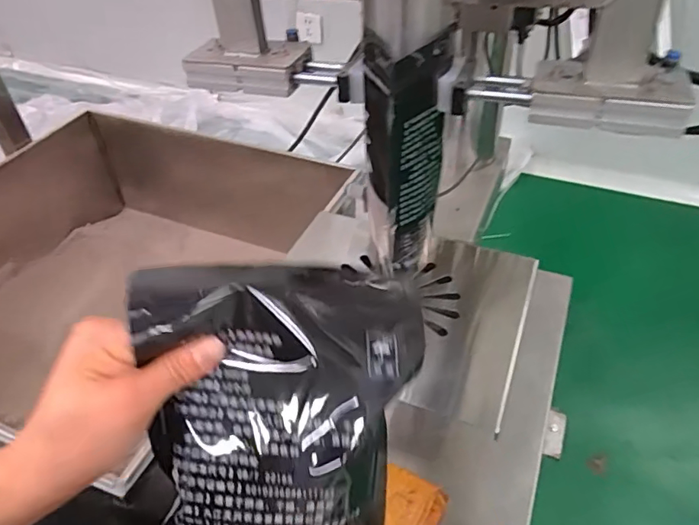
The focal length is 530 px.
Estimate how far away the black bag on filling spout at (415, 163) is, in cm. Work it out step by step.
Edge pixels: (410, 53), (408, 269)
Actual span ≈ 19.4 cm
Apparent span = √((410 − 408)² + (269 − 53)²) = 216 px
Depth = focal length × actual span / apparent span = 530 × 19.4 / 216 = 47.6 cm
